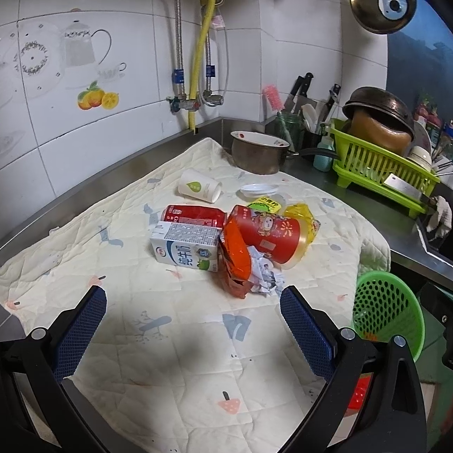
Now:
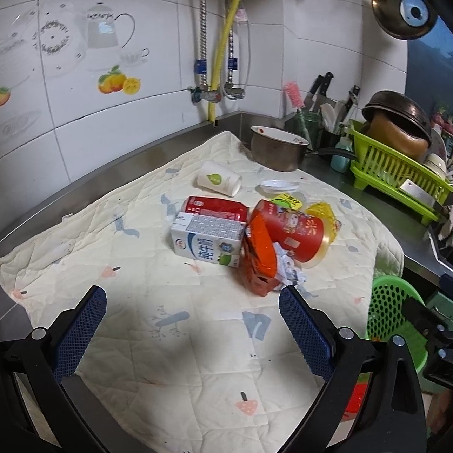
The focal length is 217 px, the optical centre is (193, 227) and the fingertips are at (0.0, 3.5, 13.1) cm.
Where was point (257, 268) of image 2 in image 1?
[231, 271]
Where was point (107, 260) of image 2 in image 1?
[93, 270]
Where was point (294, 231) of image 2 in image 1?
[269, 233]
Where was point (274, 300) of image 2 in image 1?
[253, 302]
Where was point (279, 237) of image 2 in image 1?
[254, 241]
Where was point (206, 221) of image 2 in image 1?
[184, 229]
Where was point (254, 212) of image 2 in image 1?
[229, 217]
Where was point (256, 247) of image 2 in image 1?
[230, 252]
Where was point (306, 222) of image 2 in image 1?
[281, 224]
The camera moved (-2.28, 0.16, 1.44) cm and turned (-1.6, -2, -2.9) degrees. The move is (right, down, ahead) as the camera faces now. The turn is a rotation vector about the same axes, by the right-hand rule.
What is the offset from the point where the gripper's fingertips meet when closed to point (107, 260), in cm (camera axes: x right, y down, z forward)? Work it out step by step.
Match in image 1: (93, 270)
Lens distortion: too large to triangulate
Estimated depth: about 35.2 cm
Right of the camera: about -14.9 cm
Down from the camera: about 5.9 cm
Offset = (right, down, depth) - fingertips = (-14.9, 5.9, 35.2) - (0.0, 3.5, 13.1) = (-14.9, 2.4, 22.1) cm
Between the fingers? no
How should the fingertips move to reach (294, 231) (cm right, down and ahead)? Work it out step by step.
Match in image 1: (269, 233)
Lens distortion: too large to triangulate
Estimated depth: about 28.5 cm
Right of the camera: about 14.4 cm
Down from the camera: about 0.6 cm
Offset = (right, down, depth) - fingertips = (14.4, 0.6, 28.5) - (0.0, 3.5, 13.1) = (14.4, -2.9, 15.4) cm
Between the fingers? no
